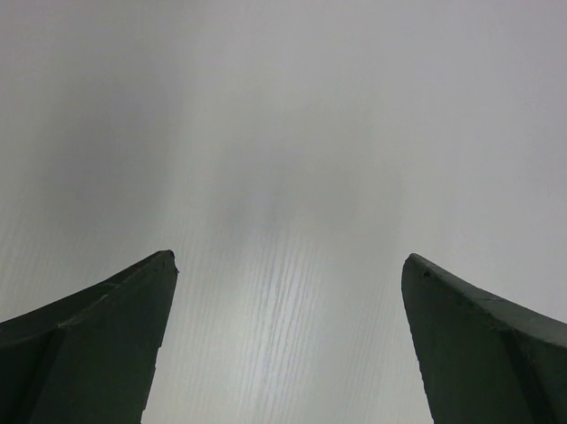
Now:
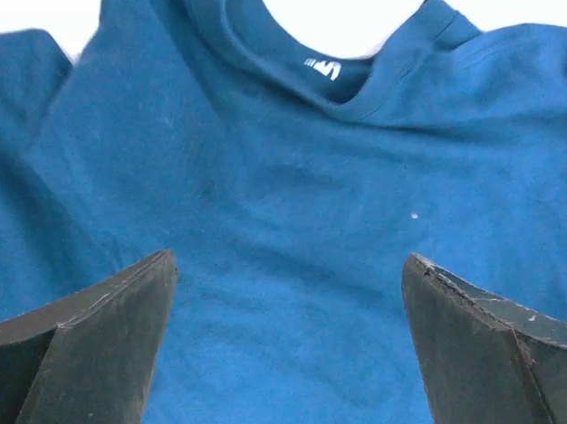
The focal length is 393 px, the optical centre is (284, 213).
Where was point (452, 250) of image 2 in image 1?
[488, 222]
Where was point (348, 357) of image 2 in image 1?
hidden
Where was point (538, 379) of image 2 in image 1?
on the gripper
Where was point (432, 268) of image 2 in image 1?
on the gripper
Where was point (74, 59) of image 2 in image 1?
out of view
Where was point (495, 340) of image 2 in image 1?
on the gripper
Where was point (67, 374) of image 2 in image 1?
on the gripper
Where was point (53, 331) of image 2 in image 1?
on the gripper
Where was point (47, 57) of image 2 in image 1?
out of view
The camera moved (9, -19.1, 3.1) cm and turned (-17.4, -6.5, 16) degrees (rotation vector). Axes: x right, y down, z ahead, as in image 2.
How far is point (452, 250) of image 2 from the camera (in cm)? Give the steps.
In image 1: (488, 222)
Lens distortion: small
Without the rotation = (488, 222) rotated by (17.4, 6.5, -16) degrees = (540, 24)
Disparity in y = 24 - 250 = -226 px
Pixels from centre = 24 - 213 = -189 px
Depth = (focal length * move down - pixels from centre * move ahead) / disparity = (393 * (-19.1) - (-189) * 3.1) / (-226) = (-7506.3 - (-585.9)) / (-226) = -6920.4 / (-226) = 30.6 cm
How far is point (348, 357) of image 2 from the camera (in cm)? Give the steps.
In image 1: hidden, so can't triangulate
Depth ~ 29.5 cm
